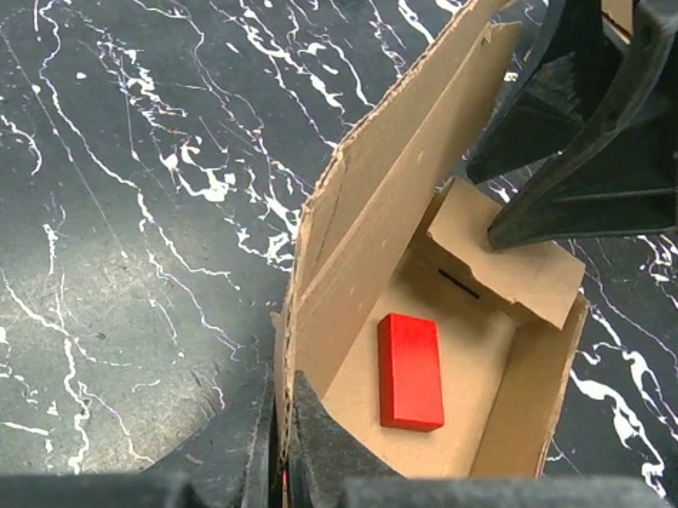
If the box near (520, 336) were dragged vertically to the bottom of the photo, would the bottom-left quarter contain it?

no

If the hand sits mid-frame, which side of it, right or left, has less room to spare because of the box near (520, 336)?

right

